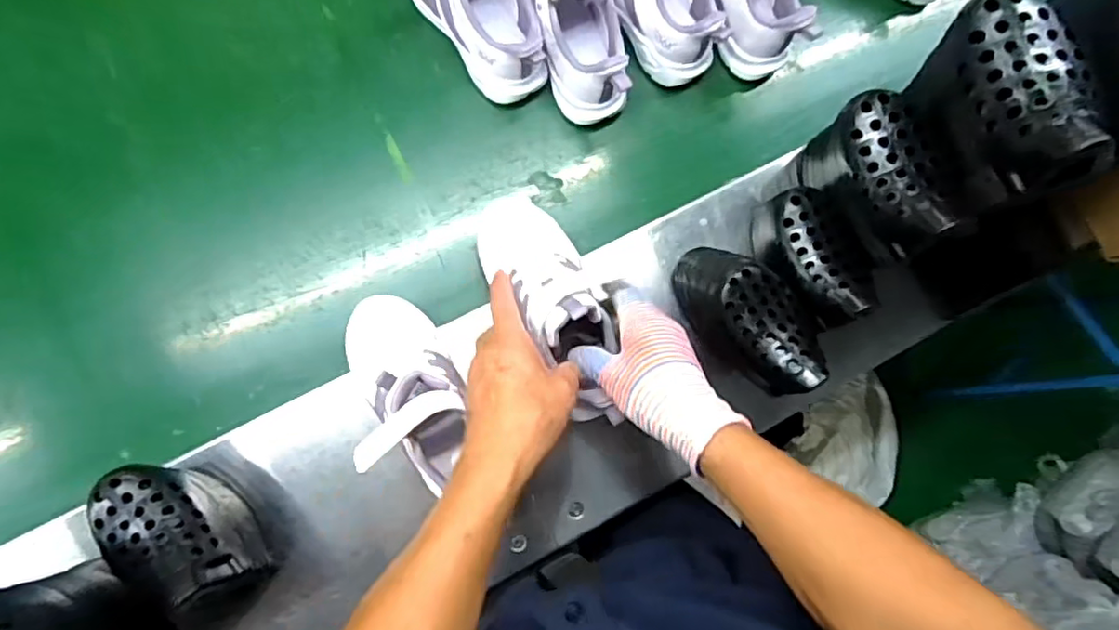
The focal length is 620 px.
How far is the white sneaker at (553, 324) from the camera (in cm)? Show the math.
Opposite edges: (487, 207), (622, 421)
Actual span across the view ≈ 22.0 cm
Span in pixels = √((622 - 487)² + (421 - 207)²) = 253 px
Distance from the camera = focal length × actual span / span in pixels = 620 × 22.0 / 253 = 53.9 cm
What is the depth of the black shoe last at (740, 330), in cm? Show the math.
Opposite edges: (684, 253), (818, 387)
Actual span across the view ≈ 17.0 cm
Span in pixels = √((818 - 684)² + (387 - 253)²) = 190 px
Distance from the camera = focal length × actual span / span in pixels = 620 × 17.0 / 190 = 55.5 cm
